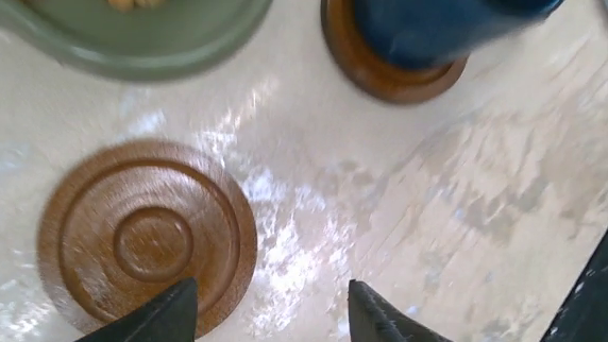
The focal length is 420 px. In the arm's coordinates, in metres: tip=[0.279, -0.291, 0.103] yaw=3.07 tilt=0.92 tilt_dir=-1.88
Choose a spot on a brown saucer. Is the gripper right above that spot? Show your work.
Brown saucer: at (149, 216)
Spot straight below the gripper: (230, 269)
Gap right in the image ≈ -0.043 m
Gap up in the image ≈ 0.029 m
Image right, in the arm's axes = (cos(yaw), sin(yaw)) = (cos(3.07), sin(3.07)) = (-0.997, 0.072)
Image up, in the arm's axes = (-sin(yaw), cos(yaw)) = (-0.072, -0.997)
Move = gap right · image right + gap up · image up = -0.043 · (-0.997, 0.072) + 0.029 · (-0.072, -0.997) = (0.041, -0.032) m
Goal = tip + move = (0.279, -0.291) + (0.041, -0.032) = (0.320, -0.323) m
Distance to move = √(0.041² + (-0.032)²) = 0.052 m
Lined up (within 0.02 m)? 0.052 ≥ 0.02, so no
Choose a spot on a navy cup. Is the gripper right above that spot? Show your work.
Navy cup: at (425, 14)
Spot straight below the gripper: (230, 269)
Gap right in the image ≈ 0.088 m
Gap up in the image ≈ 0.131 m
Image right, in the arm's axes = (cos(yaw), sin(yaw)) = (cos(3.07), sin(3.07)) = (-0.997, 0.072)
Image up, in the arm's axes = (-sin(yaw), cos(yaw)) = (-0.072, -0.997)
Move = gap right · image right + gap up · image up = 0.088 · (-0.997, 0.072) + 0.131 · (-0.072, -0.997) = (-0.097, -0.124) m
Goal = tip + move = (0.279, -0.291) + (-0.097, -0.124) = (0.182, -0.415) m
Distance to move = √((-0.097)² + (-0.124)²) = 0.157 m
Lined up (within 0.02 m)? 0.157 ≥ 0.02, so no
